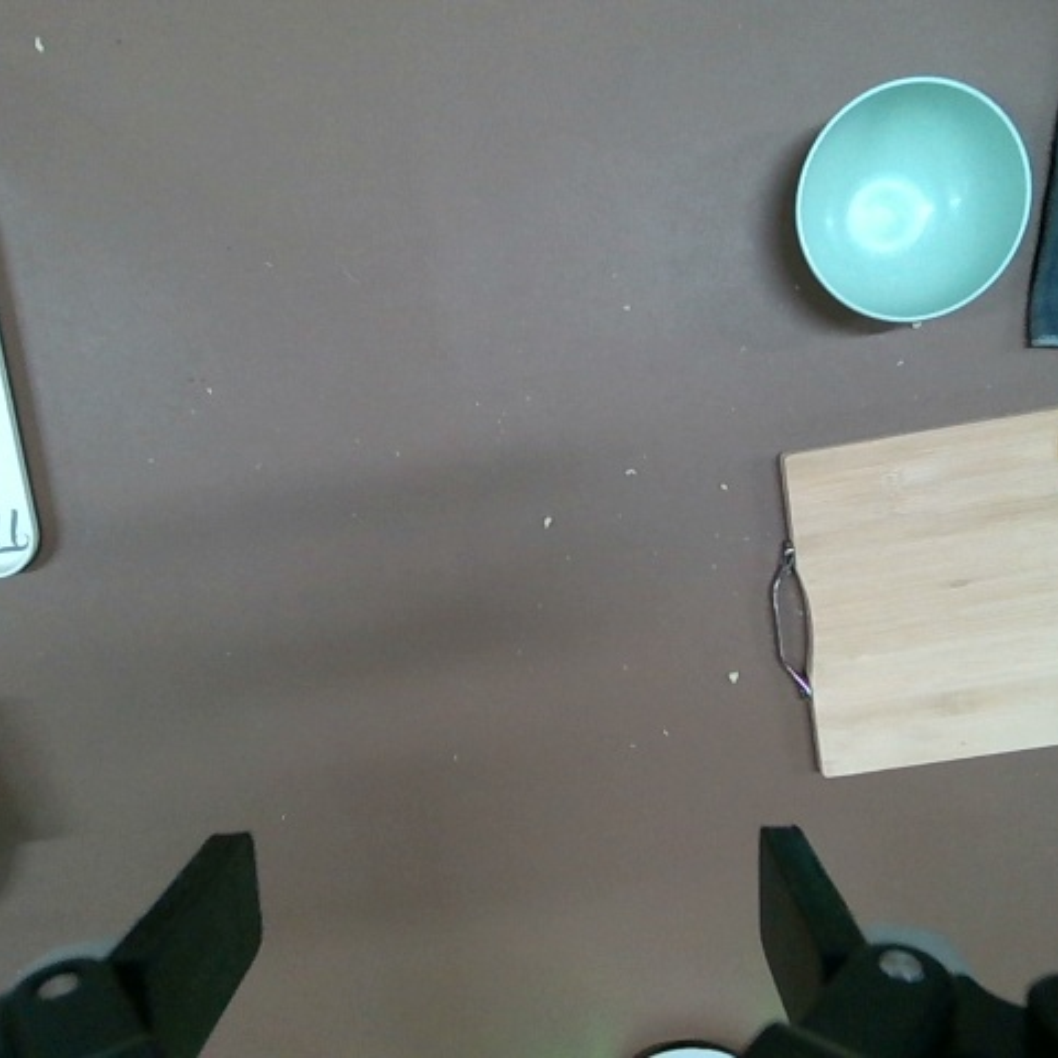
**If this photo were printed on thin paper and viewed from the back against a light, which side would the green bowl located at (918, 177) be on, right or left?**
left

**Would the left arm have the shorter reach to the cutting board located at (986, 589), if arms stood at the photo's left and right edges?**
no

